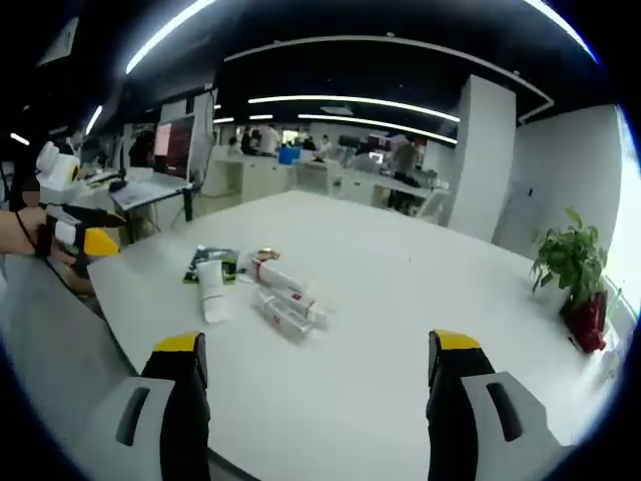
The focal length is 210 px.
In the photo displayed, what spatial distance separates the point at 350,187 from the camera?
2.438m

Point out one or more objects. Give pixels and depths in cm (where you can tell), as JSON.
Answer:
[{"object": "white tube", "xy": [210, 291], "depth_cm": 33.1}, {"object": "potted plant", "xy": [572, 264]}]

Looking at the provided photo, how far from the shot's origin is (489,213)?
2122mm

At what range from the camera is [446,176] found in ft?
15.770

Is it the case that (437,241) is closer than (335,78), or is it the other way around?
(437,241)

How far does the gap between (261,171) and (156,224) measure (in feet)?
5.397

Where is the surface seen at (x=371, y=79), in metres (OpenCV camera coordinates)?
(1.073, -3.217, 3.222)

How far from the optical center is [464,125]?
2.045 metres

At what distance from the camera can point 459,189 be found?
2228 millimetres

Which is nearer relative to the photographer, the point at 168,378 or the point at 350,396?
the point at 168,378

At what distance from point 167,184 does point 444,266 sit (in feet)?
3.197

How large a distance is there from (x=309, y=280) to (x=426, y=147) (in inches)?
228.09

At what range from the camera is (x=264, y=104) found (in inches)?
181.96

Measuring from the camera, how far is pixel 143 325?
0.250 m

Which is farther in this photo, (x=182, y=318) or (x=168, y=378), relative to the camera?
(x=182, y=318)

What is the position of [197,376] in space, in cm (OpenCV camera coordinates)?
(-5.2, 5.9, 6.8)

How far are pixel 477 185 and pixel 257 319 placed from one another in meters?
2.910

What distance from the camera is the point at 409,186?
8.855 feet
